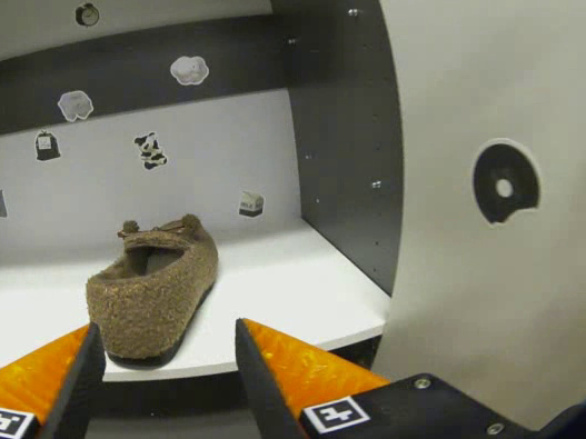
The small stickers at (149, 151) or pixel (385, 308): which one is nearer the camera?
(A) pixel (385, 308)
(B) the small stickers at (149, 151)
(A) pixel (385, 308)
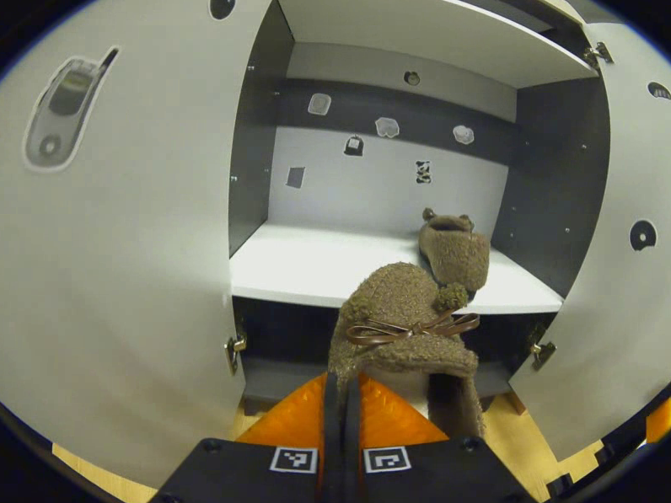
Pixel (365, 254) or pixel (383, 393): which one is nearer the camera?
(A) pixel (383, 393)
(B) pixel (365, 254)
(A) pixel (383, 393)
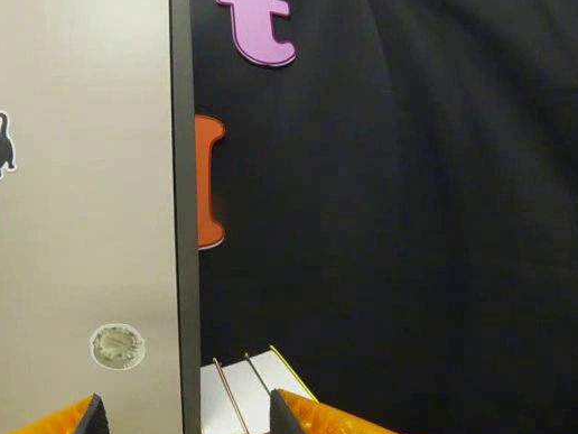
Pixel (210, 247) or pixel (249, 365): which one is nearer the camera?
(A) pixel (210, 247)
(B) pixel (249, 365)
(B) pixel (249, 365)
